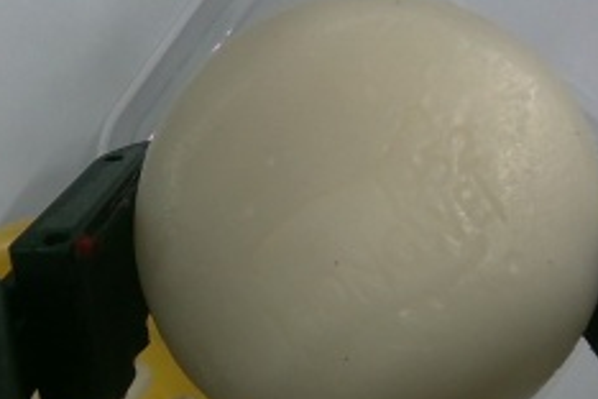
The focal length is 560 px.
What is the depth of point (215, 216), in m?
0.072
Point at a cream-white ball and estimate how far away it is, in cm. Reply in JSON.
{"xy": [374, 213], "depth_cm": 6.8}
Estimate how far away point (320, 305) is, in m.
0.068
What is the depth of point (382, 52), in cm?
7.1
